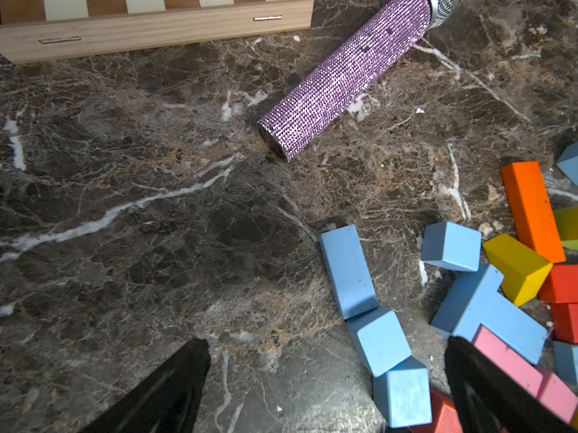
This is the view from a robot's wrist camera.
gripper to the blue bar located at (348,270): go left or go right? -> Going by the photo, right.
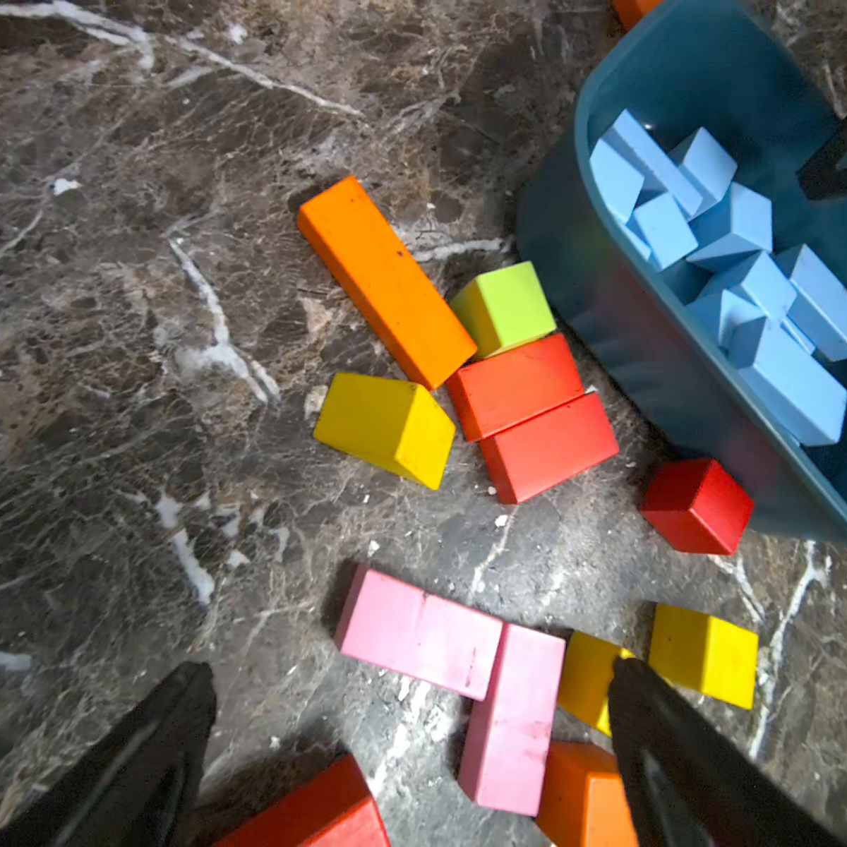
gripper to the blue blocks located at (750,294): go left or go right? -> Going by the photo, right.
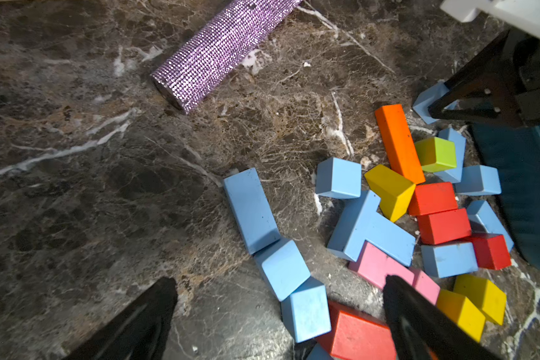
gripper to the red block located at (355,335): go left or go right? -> Going by the photo, right.
